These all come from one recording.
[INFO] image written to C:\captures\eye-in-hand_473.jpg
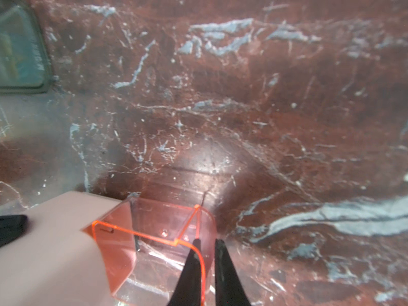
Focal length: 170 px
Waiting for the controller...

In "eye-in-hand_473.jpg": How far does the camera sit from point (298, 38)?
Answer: 68 mm.
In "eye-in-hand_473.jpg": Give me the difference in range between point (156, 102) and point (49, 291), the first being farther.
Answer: 30 mm.
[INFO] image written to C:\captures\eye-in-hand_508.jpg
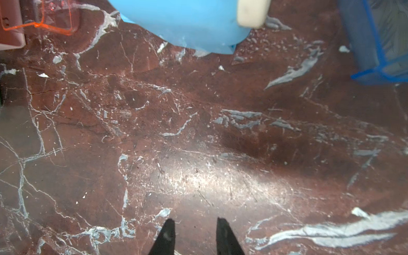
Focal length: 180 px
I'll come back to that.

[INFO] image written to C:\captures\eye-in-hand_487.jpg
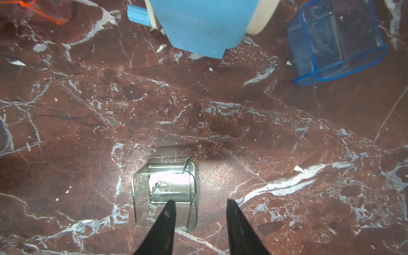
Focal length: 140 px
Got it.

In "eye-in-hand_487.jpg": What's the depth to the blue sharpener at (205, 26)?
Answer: 83 mm.
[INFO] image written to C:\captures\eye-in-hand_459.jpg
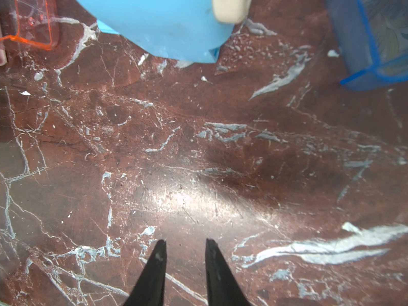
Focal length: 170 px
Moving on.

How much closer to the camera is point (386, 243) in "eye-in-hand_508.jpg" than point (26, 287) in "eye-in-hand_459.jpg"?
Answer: 99 mm.
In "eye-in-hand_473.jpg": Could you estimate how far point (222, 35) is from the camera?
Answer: 77 mm.
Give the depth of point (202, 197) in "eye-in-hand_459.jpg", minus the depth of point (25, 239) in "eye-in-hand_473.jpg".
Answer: 56 mm.
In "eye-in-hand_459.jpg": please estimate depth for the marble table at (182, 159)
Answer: 137 mm.
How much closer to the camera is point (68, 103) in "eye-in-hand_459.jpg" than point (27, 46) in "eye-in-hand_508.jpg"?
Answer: 28 mm.
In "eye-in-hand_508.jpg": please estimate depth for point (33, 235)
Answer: 234 mm.
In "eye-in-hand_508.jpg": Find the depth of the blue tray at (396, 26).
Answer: 104 mm.
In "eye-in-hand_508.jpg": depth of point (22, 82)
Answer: 190 mm.
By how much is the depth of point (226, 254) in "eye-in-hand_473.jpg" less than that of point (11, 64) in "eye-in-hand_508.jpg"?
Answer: 108 mm.
